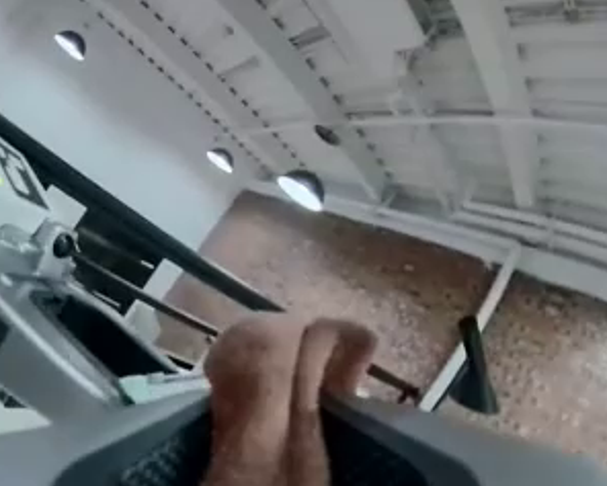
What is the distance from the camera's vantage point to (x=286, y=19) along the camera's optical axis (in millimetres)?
2461

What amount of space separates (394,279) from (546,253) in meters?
1.542

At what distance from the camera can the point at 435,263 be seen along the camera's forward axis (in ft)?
10.460

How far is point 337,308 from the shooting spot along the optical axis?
3.637 meters

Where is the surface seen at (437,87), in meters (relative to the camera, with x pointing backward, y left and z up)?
(-2.187, -1.058, 1.200)

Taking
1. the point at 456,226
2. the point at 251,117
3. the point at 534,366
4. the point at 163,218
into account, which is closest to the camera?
the point at 534,366

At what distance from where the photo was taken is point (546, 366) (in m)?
2.036

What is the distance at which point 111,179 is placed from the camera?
15.416 ft

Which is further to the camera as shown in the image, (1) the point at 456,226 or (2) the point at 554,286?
(1) the point at 456,226

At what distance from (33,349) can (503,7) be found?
224.2 centimetres

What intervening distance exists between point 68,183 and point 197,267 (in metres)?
0.510

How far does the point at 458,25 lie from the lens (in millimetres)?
1634

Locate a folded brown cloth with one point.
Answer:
(263, 439)

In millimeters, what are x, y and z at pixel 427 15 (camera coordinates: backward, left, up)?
(-1611, -792, 1393)

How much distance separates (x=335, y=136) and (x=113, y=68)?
4110 mm

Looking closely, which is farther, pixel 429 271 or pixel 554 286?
pixel 429 271

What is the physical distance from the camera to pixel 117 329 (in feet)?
0.589

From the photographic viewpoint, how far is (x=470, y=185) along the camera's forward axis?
280.6 cm
